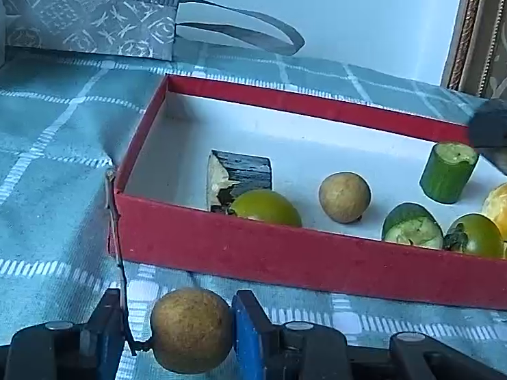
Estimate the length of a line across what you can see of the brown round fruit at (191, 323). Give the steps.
Physical size ~ 2.4 cm
Endpoints: (191, 288), (191, 373)
Apparent size = 373 - 288 = 85 px
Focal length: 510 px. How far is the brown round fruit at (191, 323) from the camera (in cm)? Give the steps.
Depth = focal length * physical size / apparent size = 510 * 2.4 / 85 = 14.4 cm
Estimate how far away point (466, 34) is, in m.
0.653
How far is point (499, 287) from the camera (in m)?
0.208
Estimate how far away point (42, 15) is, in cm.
47.6
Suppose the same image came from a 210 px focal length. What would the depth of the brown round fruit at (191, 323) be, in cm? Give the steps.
Depth = focal length * physical size / apparent size = 210 * 2.4 / 85 = 5.9 cm
